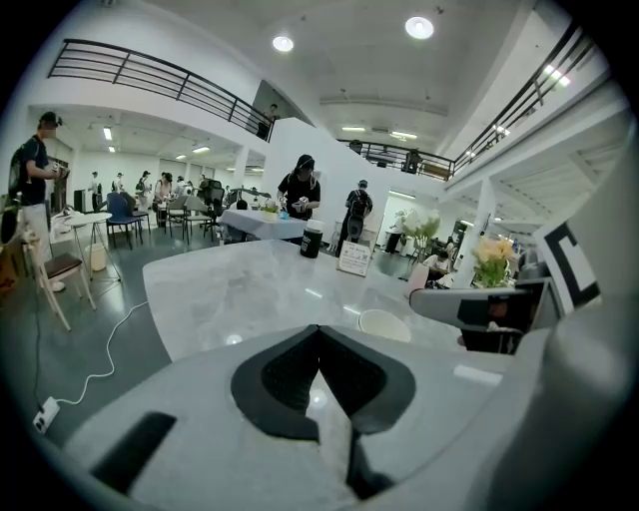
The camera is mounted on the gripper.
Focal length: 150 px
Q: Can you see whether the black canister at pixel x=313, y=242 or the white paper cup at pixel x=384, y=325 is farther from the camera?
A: the black canister
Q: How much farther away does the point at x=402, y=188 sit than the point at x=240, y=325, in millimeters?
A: around 3994 mm
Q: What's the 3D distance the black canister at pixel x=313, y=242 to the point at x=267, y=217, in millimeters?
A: around 843 mm
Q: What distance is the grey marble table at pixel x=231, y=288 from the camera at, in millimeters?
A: around 315 mm
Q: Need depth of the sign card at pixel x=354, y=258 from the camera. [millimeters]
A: around 578 mm
